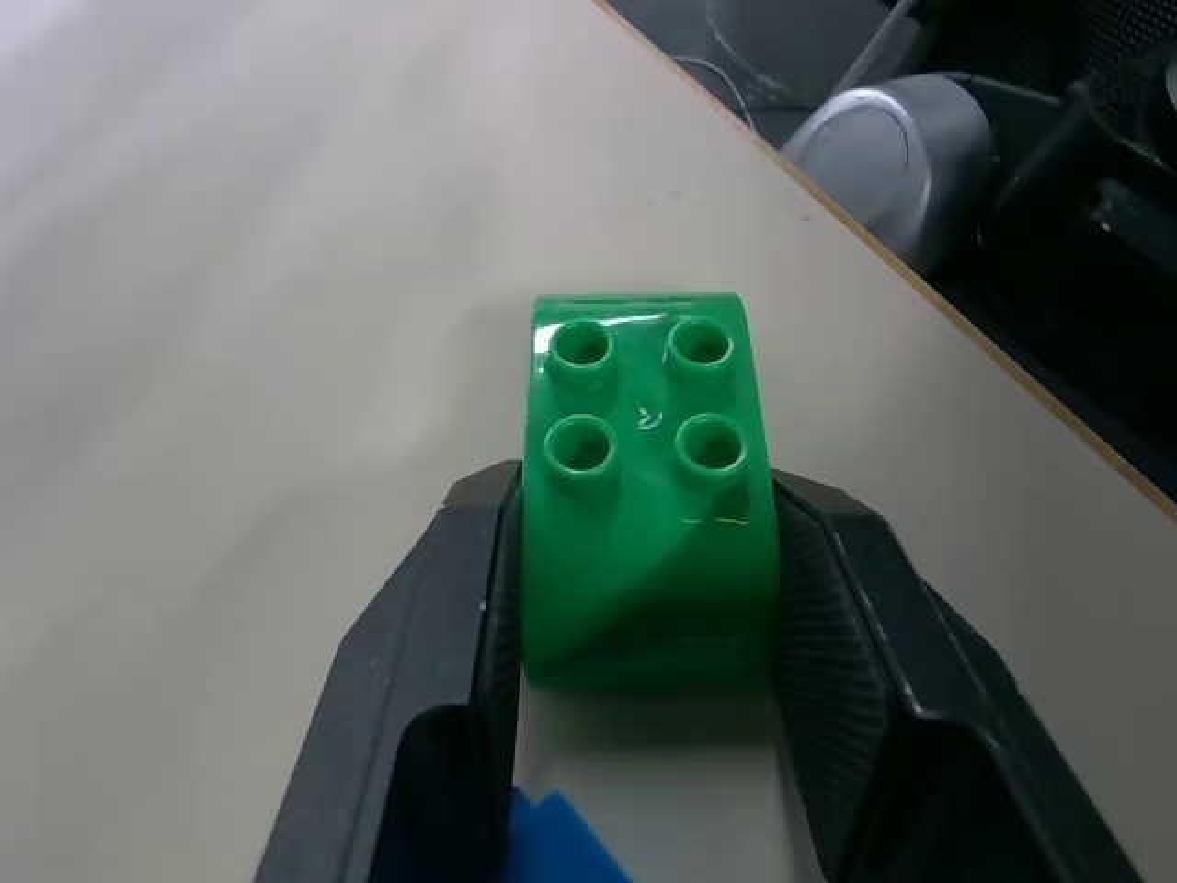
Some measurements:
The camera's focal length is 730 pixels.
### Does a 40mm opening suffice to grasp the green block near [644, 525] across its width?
yep

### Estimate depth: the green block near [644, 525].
about 0.084m

